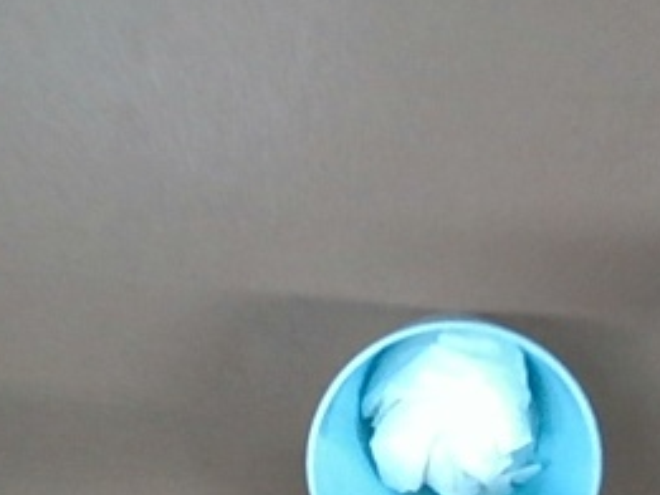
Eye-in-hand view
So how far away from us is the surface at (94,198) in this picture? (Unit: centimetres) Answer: 33.8 cm.
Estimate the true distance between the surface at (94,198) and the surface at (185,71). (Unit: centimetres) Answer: That's roughly 5.2 cm.
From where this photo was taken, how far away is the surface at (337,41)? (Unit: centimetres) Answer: Approximately 32.4 cm.
